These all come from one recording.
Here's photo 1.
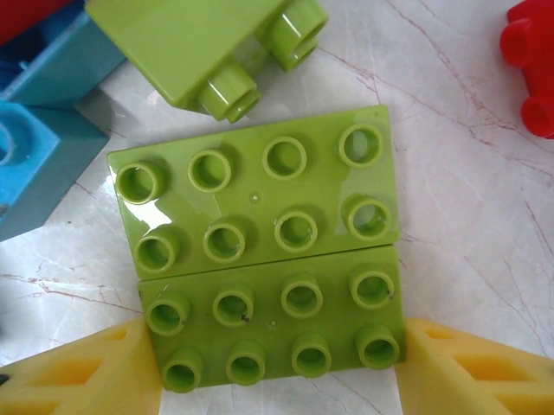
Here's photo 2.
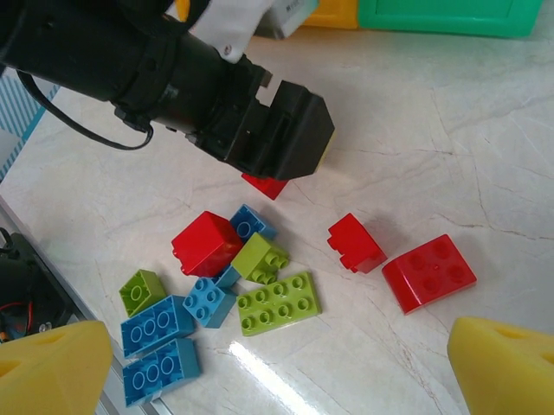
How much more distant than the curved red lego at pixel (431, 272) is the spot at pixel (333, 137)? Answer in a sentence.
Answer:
My estimate is 80 millimetres.
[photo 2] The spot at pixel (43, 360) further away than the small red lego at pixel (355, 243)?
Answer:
No
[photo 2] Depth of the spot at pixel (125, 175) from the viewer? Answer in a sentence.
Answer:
The depth is 410 millimetres.
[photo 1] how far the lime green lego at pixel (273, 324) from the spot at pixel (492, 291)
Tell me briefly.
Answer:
approx 60 millimetres
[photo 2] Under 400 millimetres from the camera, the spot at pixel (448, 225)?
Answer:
Yes
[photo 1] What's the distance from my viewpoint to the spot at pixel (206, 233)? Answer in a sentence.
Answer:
It's roughly 75 millimetres from the lens.
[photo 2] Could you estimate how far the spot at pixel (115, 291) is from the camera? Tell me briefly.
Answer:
Roughly 354 millimetres from the viewpoint.
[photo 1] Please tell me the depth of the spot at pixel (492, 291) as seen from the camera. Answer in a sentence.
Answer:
That's 91 millimetres.
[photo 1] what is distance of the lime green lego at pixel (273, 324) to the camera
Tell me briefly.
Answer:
Depth: 83 millimetres.
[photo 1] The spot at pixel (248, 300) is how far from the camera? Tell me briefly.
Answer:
Roughly 78 millimetres from the viewpoint.
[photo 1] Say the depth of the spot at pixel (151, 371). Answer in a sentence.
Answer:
The camera is 74 millimetres from the spot at pixel (151, 371).
